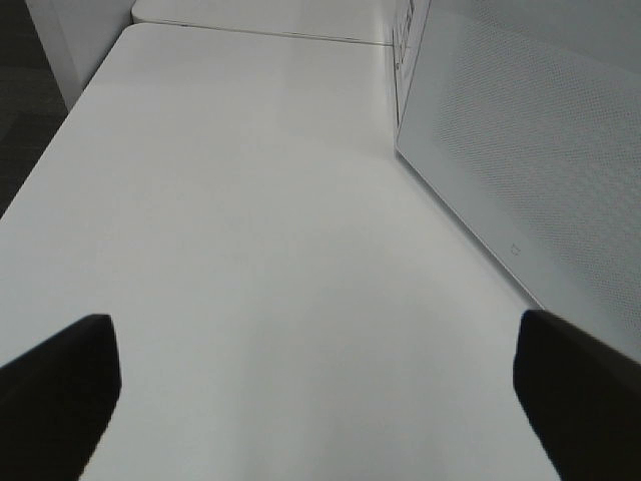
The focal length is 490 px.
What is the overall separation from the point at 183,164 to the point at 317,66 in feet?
0.741

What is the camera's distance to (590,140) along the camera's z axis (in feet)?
0.991

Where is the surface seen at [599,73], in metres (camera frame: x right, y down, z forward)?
(0.160, -0.083, 0.285)

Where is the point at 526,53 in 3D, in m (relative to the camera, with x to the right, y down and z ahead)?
(0.137, -0.109, 0.329)

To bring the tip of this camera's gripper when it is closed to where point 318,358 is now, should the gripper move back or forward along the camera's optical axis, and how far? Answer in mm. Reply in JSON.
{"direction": "forward", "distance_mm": 233}

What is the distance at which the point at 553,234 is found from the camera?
34.9 cm

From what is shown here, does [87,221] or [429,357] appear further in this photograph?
[87,221]

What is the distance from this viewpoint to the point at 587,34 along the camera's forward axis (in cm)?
28.5

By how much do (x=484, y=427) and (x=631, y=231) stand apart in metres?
0.154

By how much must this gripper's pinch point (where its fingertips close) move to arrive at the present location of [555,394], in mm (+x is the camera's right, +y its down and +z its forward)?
(50, 5, -15)

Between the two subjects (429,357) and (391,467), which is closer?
(391,467)

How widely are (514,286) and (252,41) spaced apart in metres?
0.434

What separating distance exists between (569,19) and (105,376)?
306 millimetres

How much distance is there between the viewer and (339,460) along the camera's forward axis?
31.0cm

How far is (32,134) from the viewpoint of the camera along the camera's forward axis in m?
1.433

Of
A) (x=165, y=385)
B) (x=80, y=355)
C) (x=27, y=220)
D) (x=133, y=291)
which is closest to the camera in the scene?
(x=80, y=355)

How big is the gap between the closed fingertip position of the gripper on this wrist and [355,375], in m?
0.240

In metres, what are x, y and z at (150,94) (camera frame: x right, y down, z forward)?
(-0.185, -0.137, 0.547)

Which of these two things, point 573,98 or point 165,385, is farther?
point 165,385

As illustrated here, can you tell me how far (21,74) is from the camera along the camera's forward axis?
162.3cm

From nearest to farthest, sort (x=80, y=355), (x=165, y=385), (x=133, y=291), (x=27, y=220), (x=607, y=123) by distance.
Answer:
(x=80, y=355), (x=607, y=123), (x=165, y=385), (x=133, y=291), (x=27, y=220)

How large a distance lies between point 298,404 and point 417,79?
0.292m

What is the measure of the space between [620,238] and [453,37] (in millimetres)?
194

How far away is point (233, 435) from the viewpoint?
0.316 metres

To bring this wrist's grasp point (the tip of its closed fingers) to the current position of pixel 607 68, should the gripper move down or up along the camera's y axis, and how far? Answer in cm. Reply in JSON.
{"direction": "up", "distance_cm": 11.6}

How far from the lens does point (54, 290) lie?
1.236ft

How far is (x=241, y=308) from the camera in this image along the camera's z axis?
0.376 m
